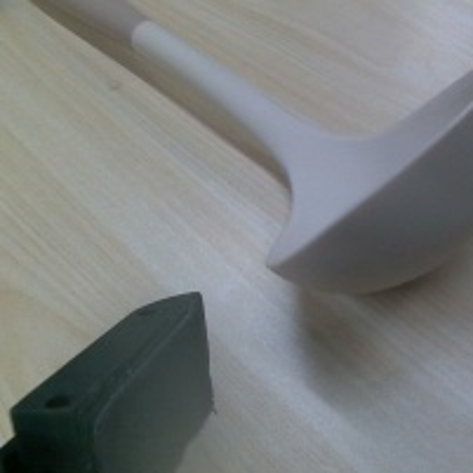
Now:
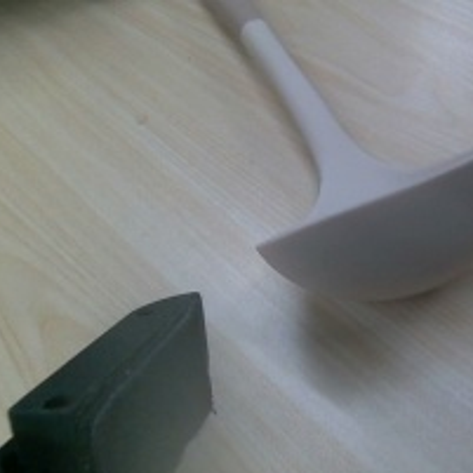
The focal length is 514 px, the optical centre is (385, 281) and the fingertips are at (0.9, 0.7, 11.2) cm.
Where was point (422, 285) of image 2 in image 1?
[416, 270]
